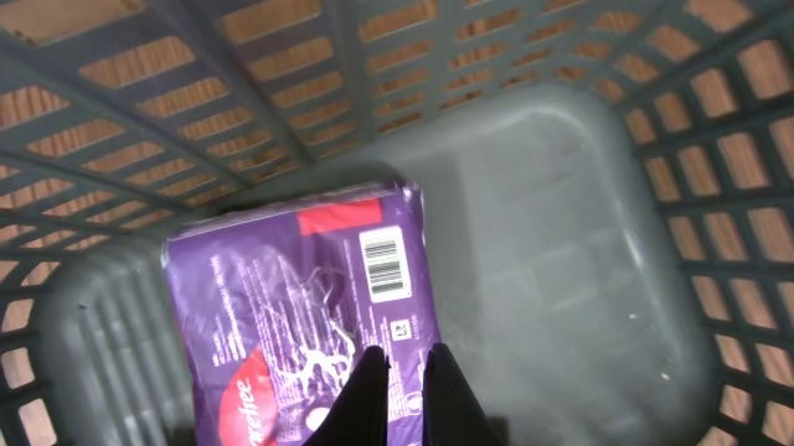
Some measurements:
horizontal and vertical fingertip correction for the grey basket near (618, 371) (inches): right by 5.3, then down by 4.6
sideways offset of the purple packet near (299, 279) from fingertips (inches): left by 1.7
jaw tips to the grey basket forward along the tool axis (inches): 4.3
forward fingertip travel left to the purple packet (inches): 3.2
